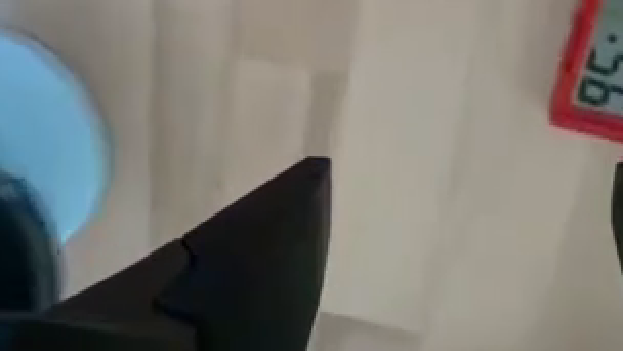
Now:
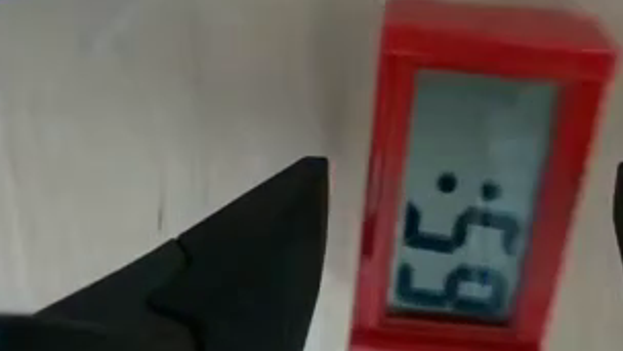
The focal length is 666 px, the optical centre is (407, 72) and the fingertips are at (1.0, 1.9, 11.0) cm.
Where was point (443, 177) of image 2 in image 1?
[610, 35]
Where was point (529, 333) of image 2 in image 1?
out of view
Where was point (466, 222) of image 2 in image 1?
[618, 60]
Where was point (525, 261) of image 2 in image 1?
out of view
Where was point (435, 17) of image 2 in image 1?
out of view
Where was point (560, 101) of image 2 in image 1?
out of view
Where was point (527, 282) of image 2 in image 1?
out of view
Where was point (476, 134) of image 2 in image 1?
out of view
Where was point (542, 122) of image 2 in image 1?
out of view
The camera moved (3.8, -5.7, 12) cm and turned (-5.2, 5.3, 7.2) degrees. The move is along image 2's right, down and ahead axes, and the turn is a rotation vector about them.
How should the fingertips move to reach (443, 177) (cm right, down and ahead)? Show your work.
Match in image 1: (610, 35)
Lens distortion: small
With the camera's turn undone = (610, 35) rotated by (5.2, -5.3, -7.2) degrees = (536, -46)
Disparity in y = -46 - 177 = -223 px
Pixels from centre = -46 - 72 = -118 px
Depth = (focal length * move down - pixels from centre * move ahead) / disparity = (666 * (-5.7) - (-118) * 12) / (-223) = (-3796.2 - (-1416)) / (-223) = -2380.2 / (-223) = 10.7 cm
Right of the camera = (x - centre x) * depth / focal length = (443 - 407) * 10.7 / 666 = 0.6 cm
Down from the camera = (y - centre y) * depth / focal length = (177 - 72) * 10.7 / 666 = 1.7 cm
Offset = (right, down, depth) - fingertips = (0.6, 1.7, 10.7) - (1.0, 1.9, 11.0) = (-0.4, -0.2, -0.3) cm
Between the fingers? yes
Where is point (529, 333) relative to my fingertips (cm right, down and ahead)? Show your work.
Match in image 1: out of view, so can't triangulate
Depth by eye ≈ 11.5 cm
Right of the camera = (x - centre x) * depth / focal length = (529 - 407) * 11.5 / 666 = 2.1 cm
Down from the camera = (y - centre y) * depth / focal length = (333 - 72) * 11.5 / 666 = 4.5 cm
Offset = (right, down, depth) - fingertips = (2.1, 4.5, 11.5) - (1.0, 1.9, 11.0) = (1.1, 2.6, 0.5) cm
Between the fingers? no
